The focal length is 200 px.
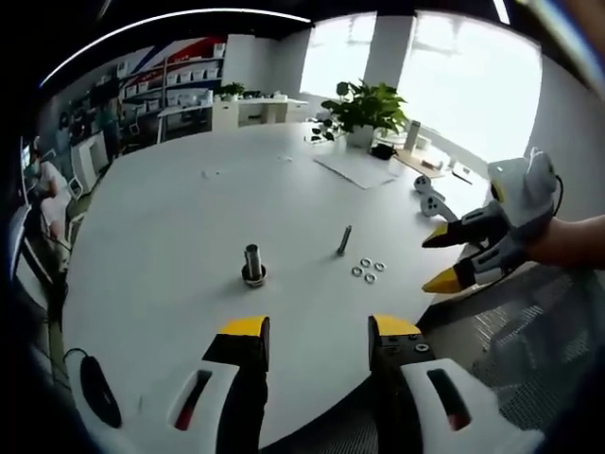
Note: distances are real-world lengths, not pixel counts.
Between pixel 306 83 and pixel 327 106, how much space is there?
146.79 inches

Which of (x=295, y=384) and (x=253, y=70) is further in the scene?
(x=253, y=70)

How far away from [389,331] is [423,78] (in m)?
2.908

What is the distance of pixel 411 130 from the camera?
0.984m

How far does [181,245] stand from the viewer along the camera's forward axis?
30.5 centimetres

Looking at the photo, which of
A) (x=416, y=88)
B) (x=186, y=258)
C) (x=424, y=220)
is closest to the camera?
(x=186, y=258)

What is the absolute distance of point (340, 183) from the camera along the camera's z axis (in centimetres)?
56.9

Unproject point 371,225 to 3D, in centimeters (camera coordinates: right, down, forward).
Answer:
(12.2, -1.0, 43.5)

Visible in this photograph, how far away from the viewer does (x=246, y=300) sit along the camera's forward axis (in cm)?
25.7

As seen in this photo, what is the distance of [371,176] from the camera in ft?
2.156

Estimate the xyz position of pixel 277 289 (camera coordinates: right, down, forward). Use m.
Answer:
(-0.056, 0.087, 0.279)

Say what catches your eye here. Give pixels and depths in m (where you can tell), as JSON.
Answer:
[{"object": "potted plant", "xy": [364, 109], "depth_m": 0.759}, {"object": "black mouse", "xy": [95, 388]}]

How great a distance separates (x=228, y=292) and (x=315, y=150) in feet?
2.206

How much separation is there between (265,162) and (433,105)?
2433 millimetres

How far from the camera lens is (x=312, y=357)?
21.0 cm

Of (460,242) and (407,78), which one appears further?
(407,78)

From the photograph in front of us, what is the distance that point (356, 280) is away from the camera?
1.028 ft

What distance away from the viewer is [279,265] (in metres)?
0.314
